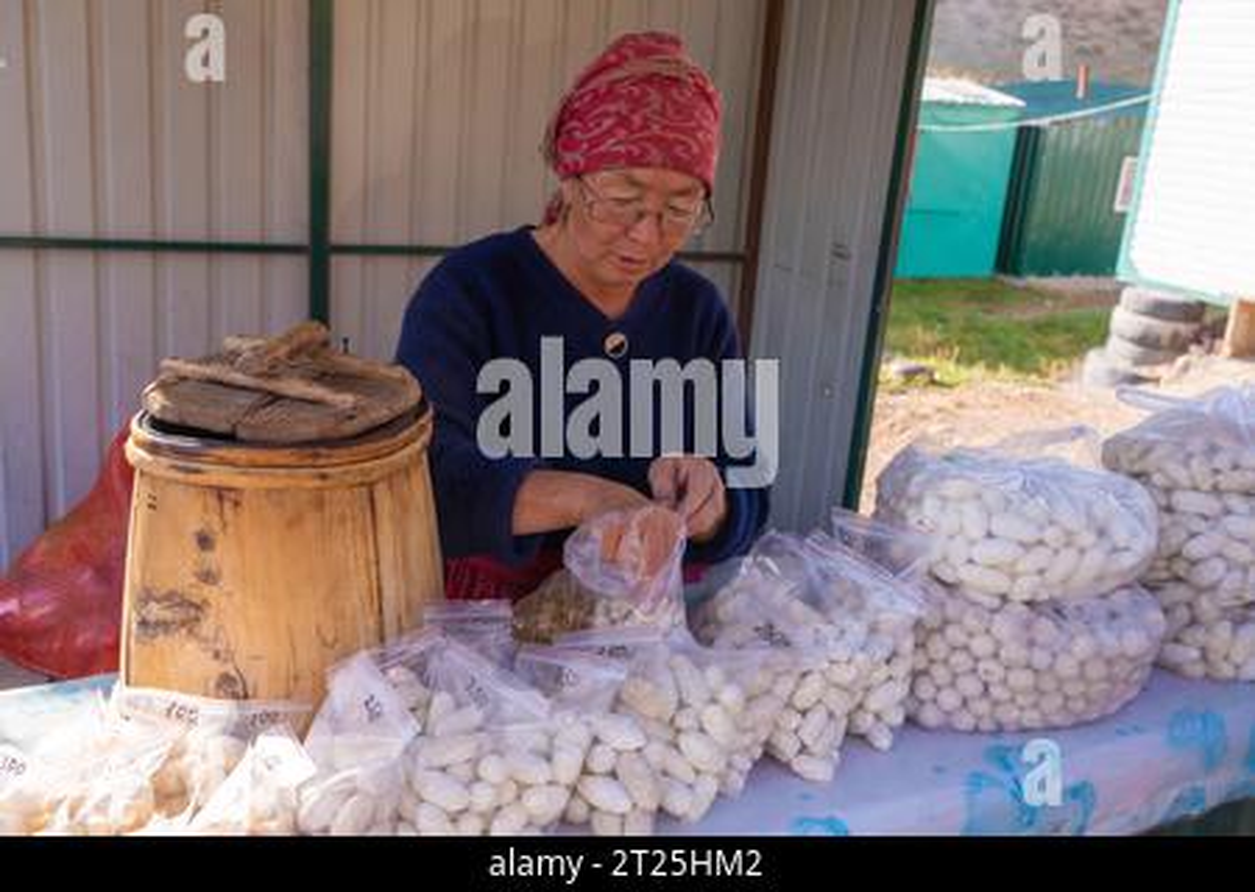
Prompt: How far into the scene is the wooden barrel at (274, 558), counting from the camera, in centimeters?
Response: The depth is 159 cm.

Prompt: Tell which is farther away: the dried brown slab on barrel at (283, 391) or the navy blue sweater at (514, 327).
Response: The navy blue sweater, by depth.

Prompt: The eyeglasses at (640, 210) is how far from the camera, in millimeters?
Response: 1914 mm.

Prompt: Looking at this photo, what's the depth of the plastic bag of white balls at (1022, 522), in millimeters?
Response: 1888 mm, roughly.

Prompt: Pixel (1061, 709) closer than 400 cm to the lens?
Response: yes

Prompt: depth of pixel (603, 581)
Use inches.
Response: That's 71 in.

